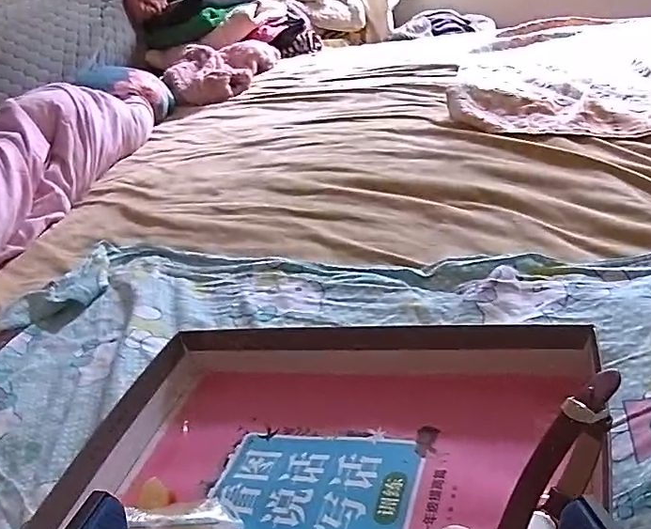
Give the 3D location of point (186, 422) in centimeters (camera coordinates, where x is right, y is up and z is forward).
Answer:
(-10.0, -11.1, 39.4)

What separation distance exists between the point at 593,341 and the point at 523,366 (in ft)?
0.17

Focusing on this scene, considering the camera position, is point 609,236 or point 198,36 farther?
point 198,36

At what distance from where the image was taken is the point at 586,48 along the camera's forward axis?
112.7 cm

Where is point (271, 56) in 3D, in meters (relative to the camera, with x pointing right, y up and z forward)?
(-0.172, 0.660, 1.740)

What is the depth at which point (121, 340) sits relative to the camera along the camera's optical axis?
0.52 m

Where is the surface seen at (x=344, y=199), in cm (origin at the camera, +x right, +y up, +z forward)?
(2.2, 7.7, 68.5)

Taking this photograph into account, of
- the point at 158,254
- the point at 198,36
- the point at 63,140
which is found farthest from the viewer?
the point at 198,36

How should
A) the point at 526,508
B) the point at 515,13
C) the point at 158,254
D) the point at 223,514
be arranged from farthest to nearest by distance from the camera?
the point at 515,13 > the point at 158,254 > the point at 223,514 > the point at 526,508

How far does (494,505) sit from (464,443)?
0.162 feet

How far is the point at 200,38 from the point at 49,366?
1750mm

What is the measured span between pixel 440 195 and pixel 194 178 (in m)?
0.45

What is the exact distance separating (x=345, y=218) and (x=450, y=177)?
137 millimetres

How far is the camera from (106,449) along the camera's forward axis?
350 millimetres

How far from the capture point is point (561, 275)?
43.1 centimetres

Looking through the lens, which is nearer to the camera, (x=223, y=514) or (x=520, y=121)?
(x=223, y=514)

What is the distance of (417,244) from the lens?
1.801ft

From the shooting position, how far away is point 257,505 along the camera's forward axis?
30.6 cm

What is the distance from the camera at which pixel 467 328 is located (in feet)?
1.15

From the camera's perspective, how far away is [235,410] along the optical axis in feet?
1.28

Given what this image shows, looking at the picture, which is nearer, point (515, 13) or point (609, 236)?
point (609, 236)

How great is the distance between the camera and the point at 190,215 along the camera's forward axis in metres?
0.77

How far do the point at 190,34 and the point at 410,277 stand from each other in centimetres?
184.5
